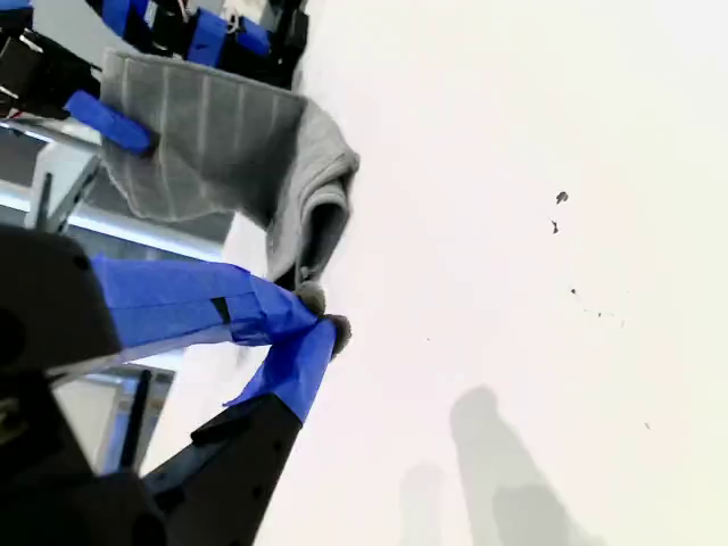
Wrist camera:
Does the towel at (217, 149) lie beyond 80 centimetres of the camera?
No.

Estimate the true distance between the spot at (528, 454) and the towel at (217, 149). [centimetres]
About 32.8 centimetres.

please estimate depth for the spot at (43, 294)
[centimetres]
About 6.5 centimetres.

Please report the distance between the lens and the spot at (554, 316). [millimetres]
About 134 millimetres.

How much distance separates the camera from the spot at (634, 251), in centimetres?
About 11.8 centimetres.

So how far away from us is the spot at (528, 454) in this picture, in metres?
About 0.128 metres.

